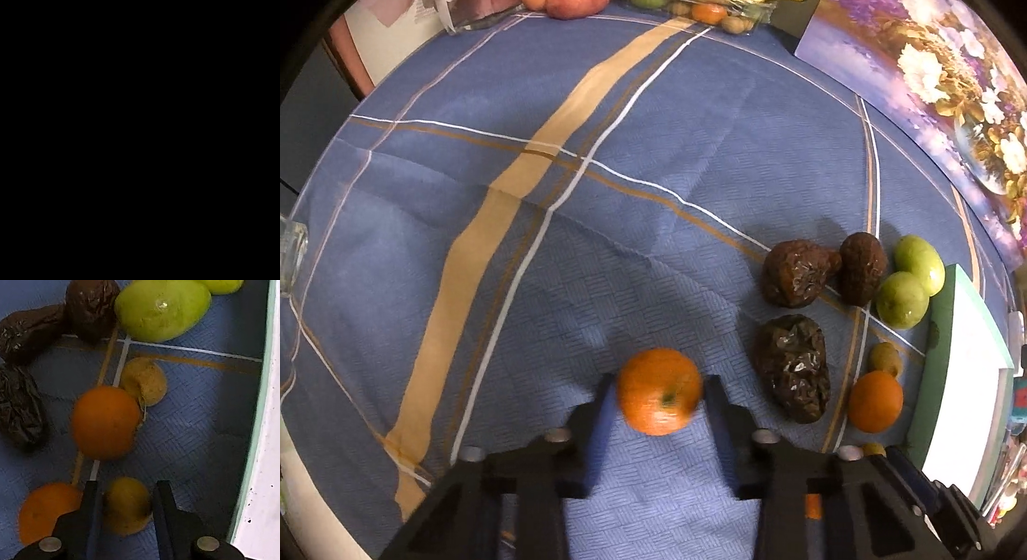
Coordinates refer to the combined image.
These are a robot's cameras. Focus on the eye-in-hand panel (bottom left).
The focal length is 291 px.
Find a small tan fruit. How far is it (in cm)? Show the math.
Pixel: (147, 382)
Edges: (126, 363), (163, 397)
Size in the image = √((163 − 126)² + (397 − 363)²) = 50 px
True size ≈ 2.6 cm
Depth = focal length × true size / size in the image = 291 × 2.6 / 50 = 15.1 cm
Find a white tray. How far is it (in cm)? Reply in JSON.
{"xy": [267, 355], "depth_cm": 11.9}
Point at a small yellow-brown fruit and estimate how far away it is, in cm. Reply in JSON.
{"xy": [126, 506], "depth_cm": 12.3}
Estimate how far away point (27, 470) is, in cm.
16.3
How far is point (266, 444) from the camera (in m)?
0.131
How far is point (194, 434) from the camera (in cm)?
14.4
